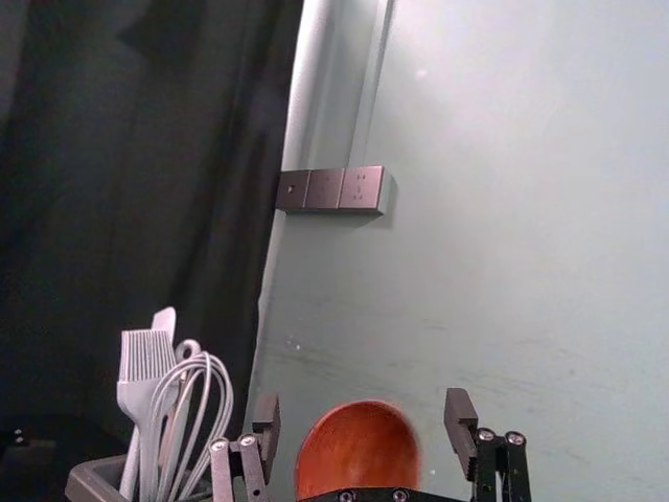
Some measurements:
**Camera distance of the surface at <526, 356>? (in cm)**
Approx. 62.0 centimeters

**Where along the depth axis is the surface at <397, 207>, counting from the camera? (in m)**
Approx. 0.789 meters

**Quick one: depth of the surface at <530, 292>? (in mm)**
Approx. 633 millimeters

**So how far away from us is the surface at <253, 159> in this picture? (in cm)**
Approx. 90.8 centimeters

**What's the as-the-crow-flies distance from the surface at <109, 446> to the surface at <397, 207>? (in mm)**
Approx. 636 millimeters

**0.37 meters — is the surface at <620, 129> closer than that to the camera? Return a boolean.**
False

